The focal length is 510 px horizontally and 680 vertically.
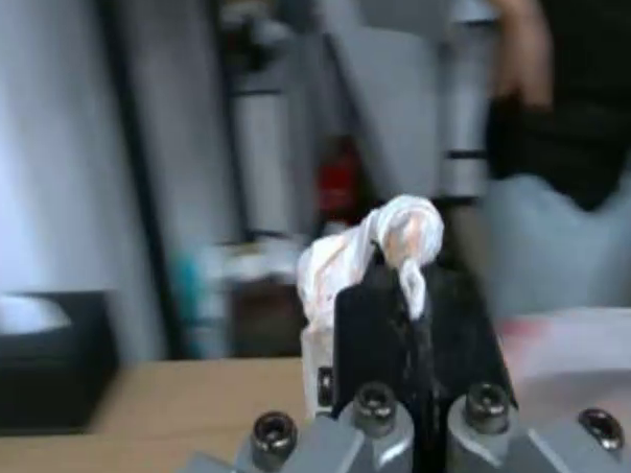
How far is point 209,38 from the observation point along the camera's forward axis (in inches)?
47.67

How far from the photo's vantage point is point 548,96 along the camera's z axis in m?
0.798

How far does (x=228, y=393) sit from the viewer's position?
689 mm

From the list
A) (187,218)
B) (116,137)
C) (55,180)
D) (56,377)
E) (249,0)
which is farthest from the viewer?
(249,0)

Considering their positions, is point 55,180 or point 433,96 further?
point 433,96

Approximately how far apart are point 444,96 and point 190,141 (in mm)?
1539

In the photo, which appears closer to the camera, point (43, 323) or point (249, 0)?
point (43, 323)

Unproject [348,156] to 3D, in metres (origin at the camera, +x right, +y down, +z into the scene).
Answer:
(0.186, -0.325, 2.786)

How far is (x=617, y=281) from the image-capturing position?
883mm

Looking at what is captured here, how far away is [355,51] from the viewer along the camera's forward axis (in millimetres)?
2599

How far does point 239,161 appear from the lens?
134.8 centimetres

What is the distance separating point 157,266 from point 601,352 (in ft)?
2.276

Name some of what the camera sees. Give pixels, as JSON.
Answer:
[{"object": "crumpled white tissue", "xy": [369, 250]}]

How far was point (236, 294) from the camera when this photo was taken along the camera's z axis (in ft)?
3.766

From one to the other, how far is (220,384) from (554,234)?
1.889 feet

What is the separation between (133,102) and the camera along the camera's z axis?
2.528 ft

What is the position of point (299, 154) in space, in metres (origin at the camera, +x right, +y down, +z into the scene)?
(-0.057, -0.240, 2.026)

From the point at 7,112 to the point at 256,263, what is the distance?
639 millimetres
